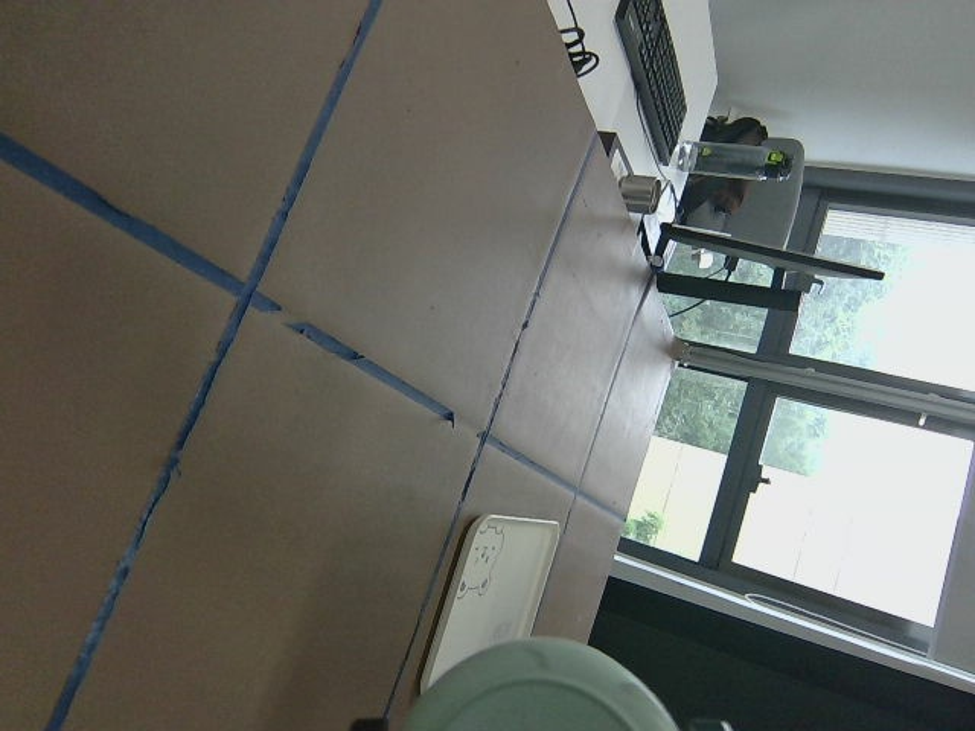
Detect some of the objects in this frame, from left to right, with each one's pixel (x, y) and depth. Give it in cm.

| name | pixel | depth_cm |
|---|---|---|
| white rectangular tray | [495, 590] | 91.5 |
| black keyboard | [643, 31] | 118.8 |

